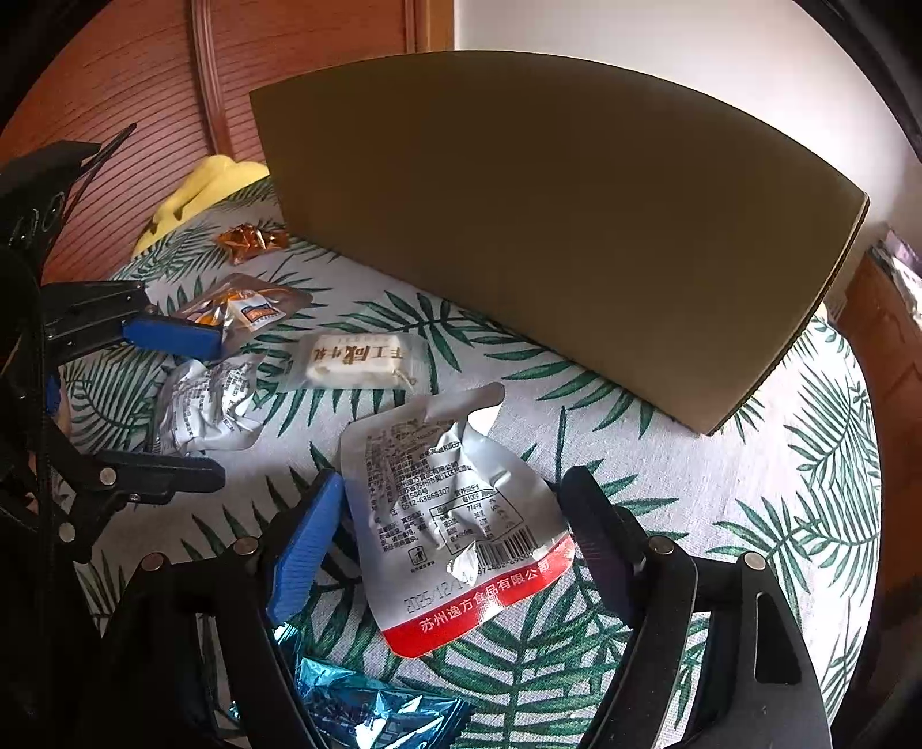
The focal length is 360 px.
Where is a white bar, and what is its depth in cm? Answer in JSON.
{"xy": [358, 359], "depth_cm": 13.9}
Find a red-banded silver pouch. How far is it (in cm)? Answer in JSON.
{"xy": [450, 518], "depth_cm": 9.5}
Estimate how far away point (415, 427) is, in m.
0.122
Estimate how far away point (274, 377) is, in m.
0.153
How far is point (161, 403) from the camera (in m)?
0.130
